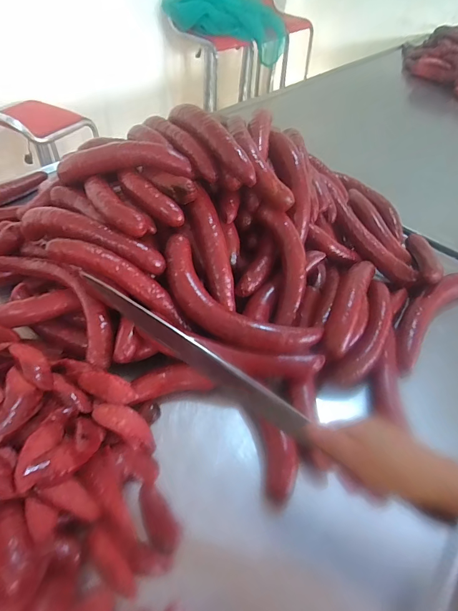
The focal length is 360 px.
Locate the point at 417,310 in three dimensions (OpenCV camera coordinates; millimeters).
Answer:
(333, 9, 633)

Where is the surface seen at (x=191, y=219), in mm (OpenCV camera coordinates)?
(-59, -136, 568)

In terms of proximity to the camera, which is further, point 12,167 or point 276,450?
point 12,167

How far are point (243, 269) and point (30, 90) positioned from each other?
2246mm

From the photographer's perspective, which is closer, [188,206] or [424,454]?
[424,454]

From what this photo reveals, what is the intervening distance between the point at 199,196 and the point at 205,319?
8.07 inches

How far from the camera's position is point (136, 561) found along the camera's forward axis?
38.3 cm

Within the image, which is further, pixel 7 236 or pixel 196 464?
pixel 7 236

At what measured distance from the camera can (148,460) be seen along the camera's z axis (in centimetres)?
44.7

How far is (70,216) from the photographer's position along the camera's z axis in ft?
1.737

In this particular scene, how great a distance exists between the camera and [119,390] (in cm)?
48.4

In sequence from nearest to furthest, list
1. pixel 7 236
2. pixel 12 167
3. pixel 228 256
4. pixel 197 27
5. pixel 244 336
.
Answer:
pixel 244 336, pixel 228 256, pixel 7 236, pixel 12 167, pixel 197 27

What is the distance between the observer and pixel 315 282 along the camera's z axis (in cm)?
62.3

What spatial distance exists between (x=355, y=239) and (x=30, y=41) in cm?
240.9

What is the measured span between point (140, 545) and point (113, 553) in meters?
0.029

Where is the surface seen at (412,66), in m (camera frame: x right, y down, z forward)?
(0.915, -1.194, 1.793)

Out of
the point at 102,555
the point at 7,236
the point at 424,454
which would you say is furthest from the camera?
the point at 7,236

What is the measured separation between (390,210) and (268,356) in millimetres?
539

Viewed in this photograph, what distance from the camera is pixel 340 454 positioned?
0.304 metres

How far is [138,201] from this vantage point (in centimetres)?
54.9

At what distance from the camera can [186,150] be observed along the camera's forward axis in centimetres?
57.2

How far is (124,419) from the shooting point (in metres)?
0.465

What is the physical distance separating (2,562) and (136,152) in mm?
530
